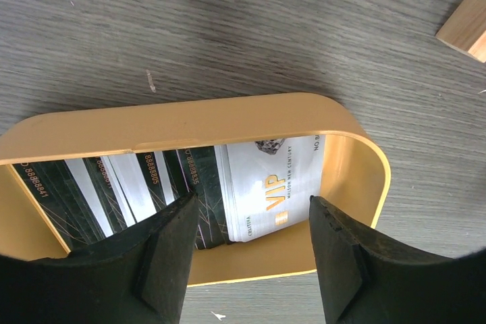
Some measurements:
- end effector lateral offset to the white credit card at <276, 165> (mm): right 12
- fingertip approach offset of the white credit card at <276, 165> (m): 0.013
